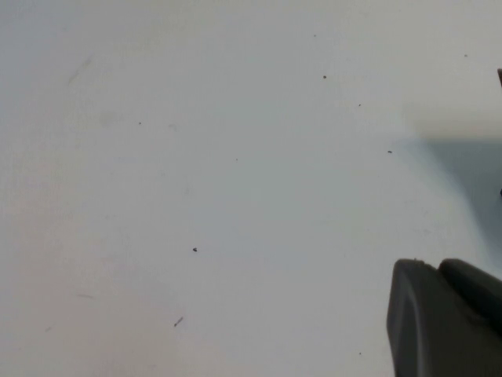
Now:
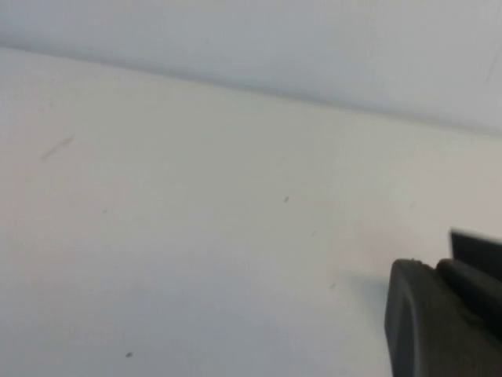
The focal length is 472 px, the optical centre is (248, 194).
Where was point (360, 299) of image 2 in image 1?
[406, 175]
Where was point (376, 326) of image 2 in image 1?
[425, 199]
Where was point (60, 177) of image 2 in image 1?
[76, 100]
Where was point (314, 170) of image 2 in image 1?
[342, 46]
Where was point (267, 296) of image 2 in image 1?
[305, 187]
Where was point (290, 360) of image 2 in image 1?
[337, 246]
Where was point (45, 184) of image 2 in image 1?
[64, 110]
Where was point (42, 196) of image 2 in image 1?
[63, 123]
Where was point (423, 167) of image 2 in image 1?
[464, 21]
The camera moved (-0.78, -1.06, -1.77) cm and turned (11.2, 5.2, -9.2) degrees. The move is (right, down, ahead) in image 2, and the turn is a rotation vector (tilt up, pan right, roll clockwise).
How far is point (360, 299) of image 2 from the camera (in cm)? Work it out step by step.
Same point in image 1: (406, 175)
Lens distortion: small
With the camera's turn undone = (406, 175) rotated by (-11.2, -5.2, 9.2) degrees = (355, 289)
Parallax in y = 289 - 299 = -10 px
Pixels from centre = 289 - 194 = 95 px
Depth = (focal length · move down - pixels from centre · move ahead) / parallax = (472 · (-1.06) - 95 · (-1.77)) / (-10) = (-500.32 - (-168.15)) / (-10) = -332.17 / (-10) = 33.2 cm
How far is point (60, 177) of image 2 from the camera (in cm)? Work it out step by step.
Same point in image 1: (76, 100)
Lens distortion: small
With the camera's turn undone = (76, 100) rotated by (-11.2, -5.2, 9.2) degrees = (41, 162)
Parallax in x = 41 - 60 = -19 px
Pixels from centre = 41 - 248 = -207 px
Depth = (focal length · move right - pixels from centre · move ahead) / parallax = (472 · (-0.78) - (-207) · (-1.77)) / (-19) = (-368.16 - 366.39) / (-19) = -734.55 / (-19) = 38.7 cm
